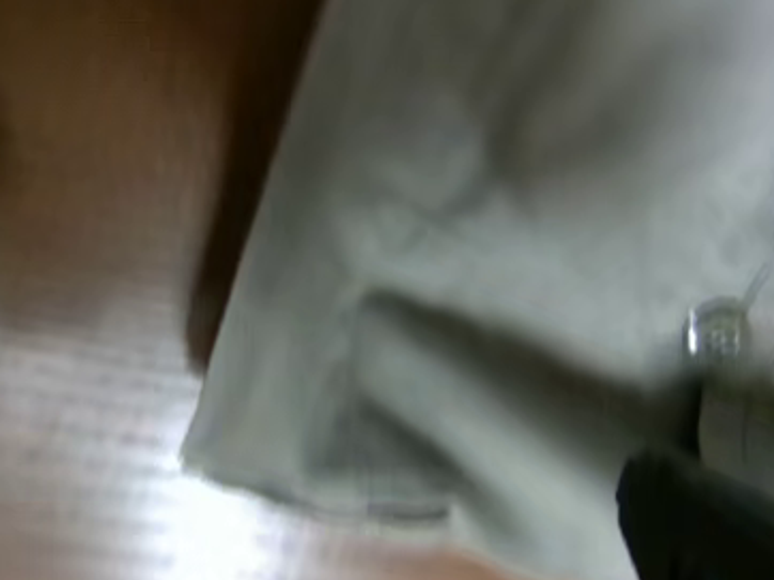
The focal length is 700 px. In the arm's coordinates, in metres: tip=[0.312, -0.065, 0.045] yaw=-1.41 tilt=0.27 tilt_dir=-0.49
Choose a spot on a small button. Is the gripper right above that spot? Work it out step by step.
Small button: pixel (713, 332)
Where the gripper would land: (251, 344)
Error right in the image ≈ 0.107 m
Error up in the image ≈ -0.003 m
Image right, in the arm's axes = (cos(yaw), sin(yaw)) = (cos(-1.41), sin(-1.41)) = (0.160, -0.987)
Image up, in the arm's axes = (-sin(yaw), cos(yaw)) = (0.987, 0.160)
Move = error right × image right + error up × image up = 0.107 × (0.160, -0.987) + (-0.003) × (0.987, 0.160) = (0.014, -0.106) m
Target = tip + move = (0.312, -0.065) + (0.014, -0.106) = (0.326, -0.171) m
Length of the move = √(0.014² + (-0.106)²) = 0.107 m
Lined up (within 0.02 m)? 0.107 ≥ 0.02, so no
